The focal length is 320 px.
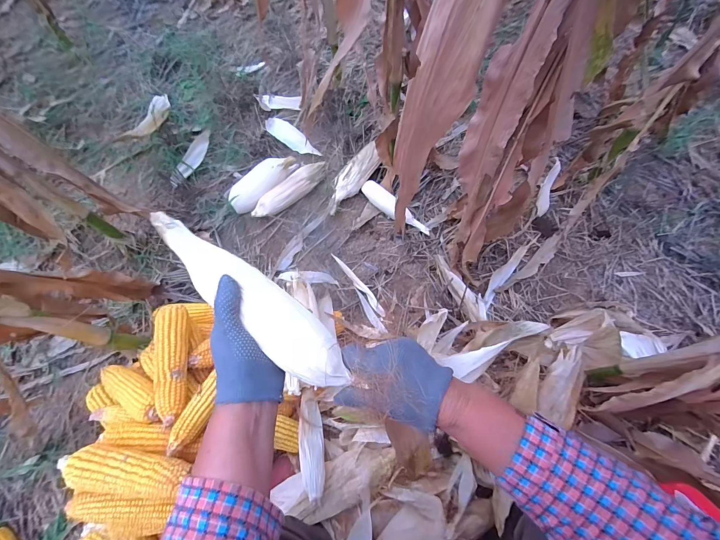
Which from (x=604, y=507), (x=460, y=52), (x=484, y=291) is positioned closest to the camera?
(x=604, y=507)

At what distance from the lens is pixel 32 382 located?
81.2 cm

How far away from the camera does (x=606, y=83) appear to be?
983mm

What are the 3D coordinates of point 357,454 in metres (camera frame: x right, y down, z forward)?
(-0.006, 0.376, 0.653)

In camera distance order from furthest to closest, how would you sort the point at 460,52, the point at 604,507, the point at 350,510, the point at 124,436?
the point at 350,510 > the point at 124,436 > the point at 460,52 > the point at 604,507

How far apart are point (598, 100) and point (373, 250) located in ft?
2.863

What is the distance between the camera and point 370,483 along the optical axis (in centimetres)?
61.9

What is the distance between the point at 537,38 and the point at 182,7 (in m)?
1.700

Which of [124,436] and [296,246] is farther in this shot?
[296,246]

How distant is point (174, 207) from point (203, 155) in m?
0.214

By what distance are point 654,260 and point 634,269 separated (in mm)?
78

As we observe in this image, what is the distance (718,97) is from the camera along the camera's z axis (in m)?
0.936

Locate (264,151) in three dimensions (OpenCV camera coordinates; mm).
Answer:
(-306, -381, 1032)

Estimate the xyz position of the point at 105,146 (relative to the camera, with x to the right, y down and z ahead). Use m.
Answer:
(-0.904, -0.438, 1.138)

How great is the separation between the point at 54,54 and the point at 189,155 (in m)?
1.037

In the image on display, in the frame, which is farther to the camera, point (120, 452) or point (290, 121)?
point (290, 121)

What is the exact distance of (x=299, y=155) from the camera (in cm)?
103.9

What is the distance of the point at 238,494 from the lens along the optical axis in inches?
10.40

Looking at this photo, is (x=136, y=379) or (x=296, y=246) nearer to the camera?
(x=136, y=379)

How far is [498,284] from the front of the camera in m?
0.841

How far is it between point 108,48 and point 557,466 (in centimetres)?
185.1

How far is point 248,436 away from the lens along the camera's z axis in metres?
0.293

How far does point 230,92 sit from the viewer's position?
3.549 ft
